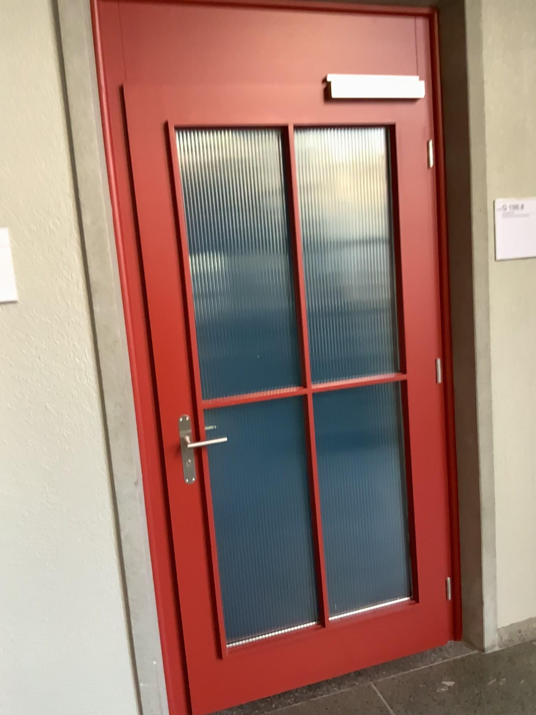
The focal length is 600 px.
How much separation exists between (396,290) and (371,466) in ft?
2.11

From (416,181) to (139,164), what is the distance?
37.8 inches

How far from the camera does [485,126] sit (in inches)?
82.7

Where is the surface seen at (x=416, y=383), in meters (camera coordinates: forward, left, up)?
(2.21, -0.54, -0.10)

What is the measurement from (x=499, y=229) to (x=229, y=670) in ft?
6.06

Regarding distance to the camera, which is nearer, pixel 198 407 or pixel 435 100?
pixel 198 407

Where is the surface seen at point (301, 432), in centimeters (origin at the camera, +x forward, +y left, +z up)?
(212, -11, -27)

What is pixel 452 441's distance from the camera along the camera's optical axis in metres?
2.29

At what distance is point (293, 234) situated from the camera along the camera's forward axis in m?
2.01

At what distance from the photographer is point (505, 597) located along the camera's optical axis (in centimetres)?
238

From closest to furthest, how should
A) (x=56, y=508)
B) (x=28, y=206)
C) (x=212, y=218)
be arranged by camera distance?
(x=28, y=206)
(x=56, y=508)
(x=212, y=218)

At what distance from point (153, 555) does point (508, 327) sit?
151 cm

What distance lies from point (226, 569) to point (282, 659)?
41 centimetres

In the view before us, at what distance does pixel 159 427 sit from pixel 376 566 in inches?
39.2

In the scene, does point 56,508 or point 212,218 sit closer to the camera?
point 56,508

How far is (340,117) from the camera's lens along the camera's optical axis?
6.59 ft

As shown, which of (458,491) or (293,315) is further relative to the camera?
(458,491)

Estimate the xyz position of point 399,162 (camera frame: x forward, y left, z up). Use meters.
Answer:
(2.10, -0.46, 0.68)

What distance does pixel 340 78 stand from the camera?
201 centimetres

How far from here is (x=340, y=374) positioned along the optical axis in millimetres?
2178

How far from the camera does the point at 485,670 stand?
2227mm

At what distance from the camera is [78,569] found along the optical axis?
1.85m

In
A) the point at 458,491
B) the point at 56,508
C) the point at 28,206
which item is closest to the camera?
the point at 28,206
